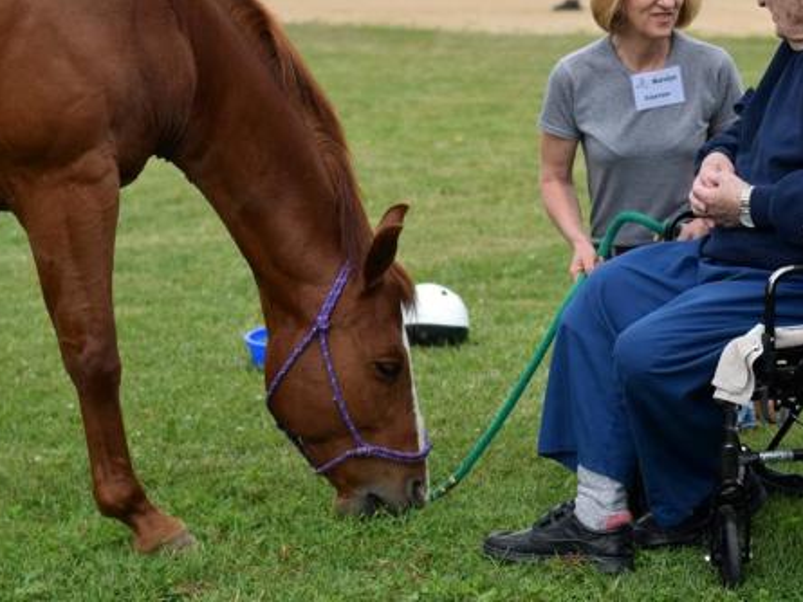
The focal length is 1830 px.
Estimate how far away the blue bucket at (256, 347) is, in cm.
649.2
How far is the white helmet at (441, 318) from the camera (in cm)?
678.1
